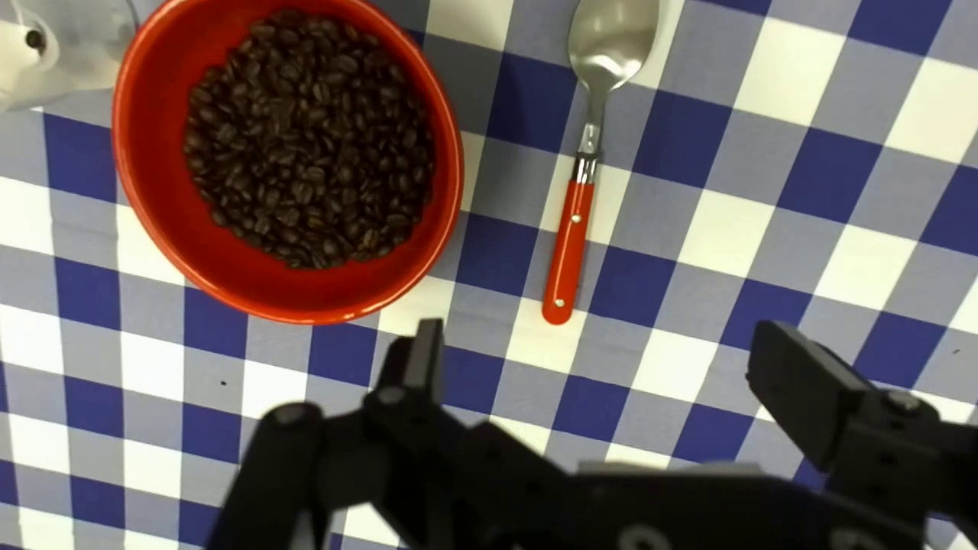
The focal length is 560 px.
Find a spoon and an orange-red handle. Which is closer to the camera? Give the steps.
Spoon: pixel (613, 27), depth: about 27.2 cm
Orange-red handle: pixel (571, 231), depth: about 30.8 cm
Comparison: 27.2 < 30.8
Closer: spoon
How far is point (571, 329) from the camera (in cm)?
33.9
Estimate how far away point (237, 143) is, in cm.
29.3
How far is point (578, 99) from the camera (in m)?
0.291
